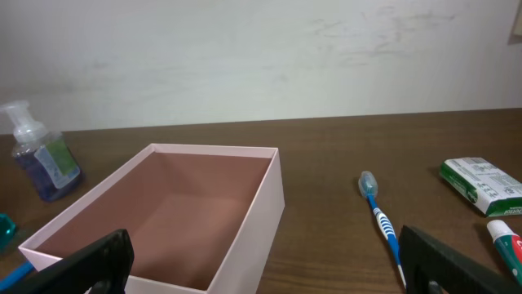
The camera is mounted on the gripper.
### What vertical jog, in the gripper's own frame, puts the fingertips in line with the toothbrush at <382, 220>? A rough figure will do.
It's 5 inches down.

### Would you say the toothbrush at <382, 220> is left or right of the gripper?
Going by the photo, right.

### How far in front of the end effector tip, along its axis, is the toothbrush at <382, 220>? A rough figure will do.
The toothbrush at <382, 220> is 7 inches ahead.

